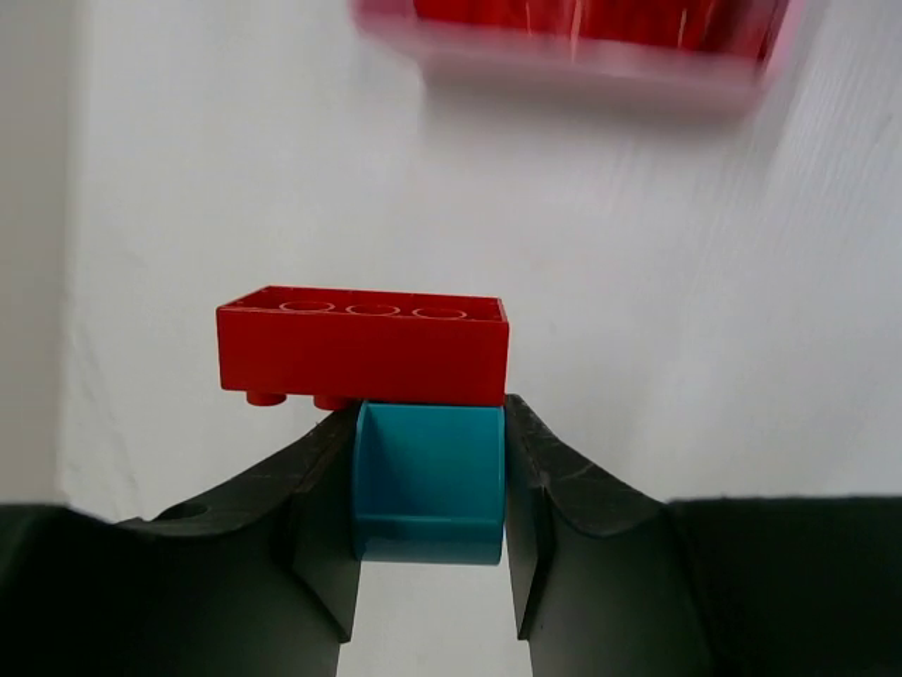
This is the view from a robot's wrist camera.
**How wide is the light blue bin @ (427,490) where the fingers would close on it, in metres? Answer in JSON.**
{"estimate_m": 0.031}

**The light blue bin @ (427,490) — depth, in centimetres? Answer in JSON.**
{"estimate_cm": 11.3}

